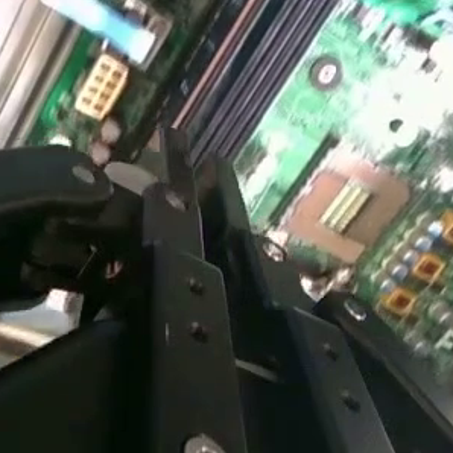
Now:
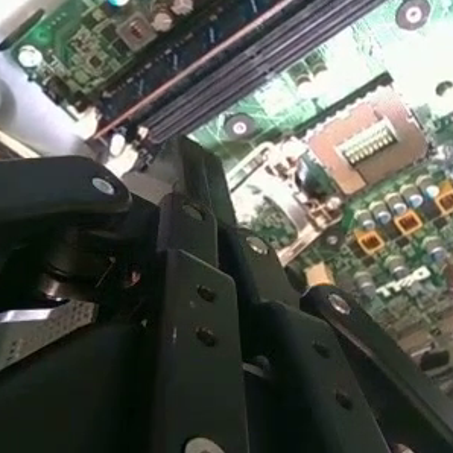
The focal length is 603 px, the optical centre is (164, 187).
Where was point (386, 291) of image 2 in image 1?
[447, 342]
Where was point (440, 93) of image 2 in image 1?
[394, 133]
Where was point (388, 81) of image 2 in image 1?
[335, 142]
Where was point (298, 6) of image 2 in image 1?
[212, 111]
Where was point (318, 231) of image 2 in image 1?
hidden
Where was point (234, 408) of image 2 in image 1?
on the gripper
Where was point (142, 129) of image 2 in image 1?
hidden
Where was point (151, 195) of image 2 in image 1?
moved
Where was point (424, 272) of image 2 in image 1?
out of view
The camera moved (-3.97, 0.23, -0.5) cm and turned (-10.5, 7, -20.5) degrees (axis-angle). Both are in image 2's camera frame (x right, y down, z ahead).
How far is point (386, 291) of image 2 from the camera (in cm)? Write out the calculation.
Match in image 1: (447, 342)
Lens distortion: small
Corrected for the turn = (447, 342) rotated by (10.5, -7, 20.5) degrees = (307, 295)
Parallax in x = 307 − 386 = -79 px
Pixels from centre = 307 − 164 = 143 px
Depth = (focal length × move right − pixels from centre × move ahead) ÷ parallax = (603 × (-3.97) − 143 × (-0.5)) ÷ (-79) = (-2393.91 − (-71.5)) ÷ (-79) = -2322.41 ÷ (-79) = 29.4 cm
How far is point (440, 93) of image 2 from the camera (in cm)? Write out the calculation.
Match in image 1: (394, 133)
Lens distortion: small
Corrected for the turn = (394, 133) rotated by (10.5, -7, 20.5) degrees = (342, 96)
Parallax in x = 342 − 440 = -98 px
Pixels from centre = 342 − 164 = 178 px
Depth = (focal length × move right − pixels from centre × move ahead) ÷ parallax = (603 × (-3.97) − 178 × (-0.5)) ÷ (-98) = (-2393.91 − (-89)) ÷ (-98) = -2304.91 ÷ (-98) = 23.5 cm
